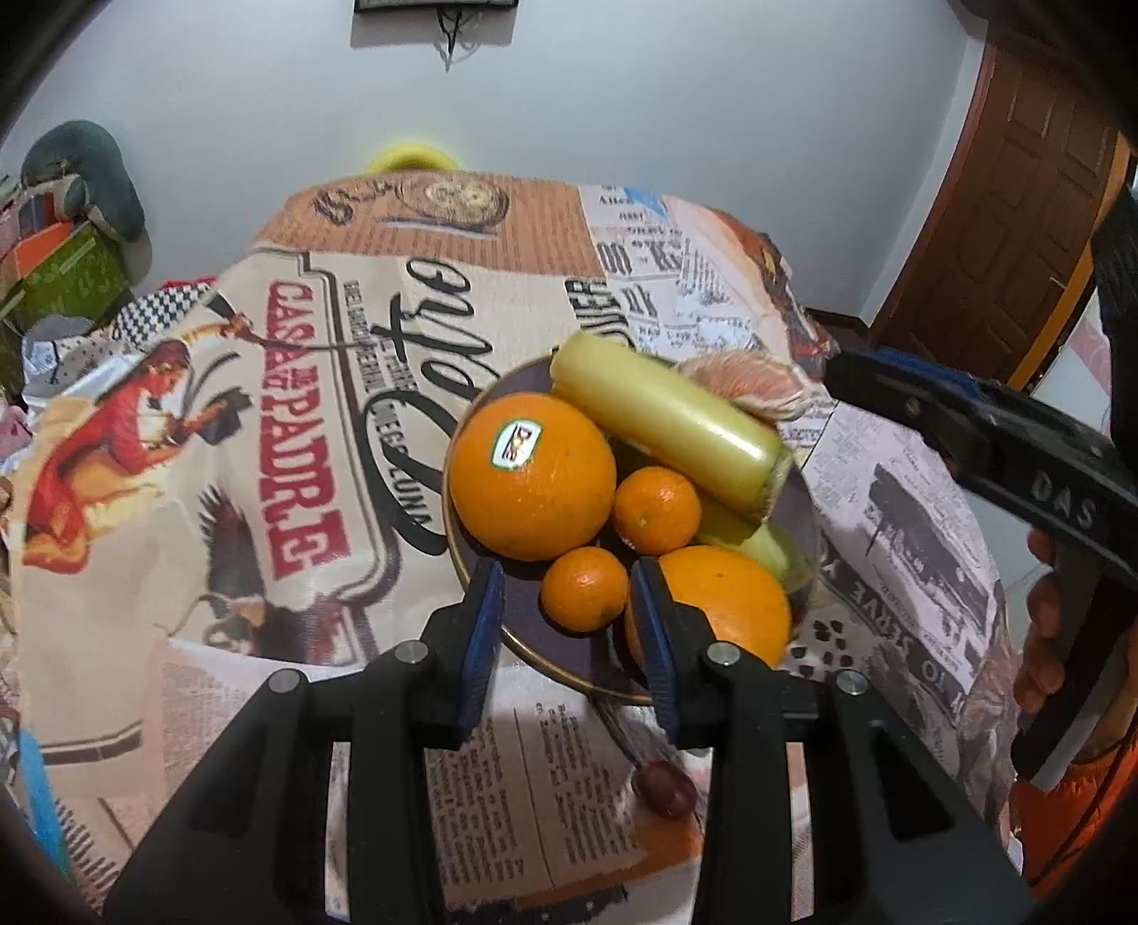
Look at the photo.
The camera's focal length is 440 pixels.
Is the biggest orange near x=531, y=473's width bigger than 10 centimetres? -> Nope
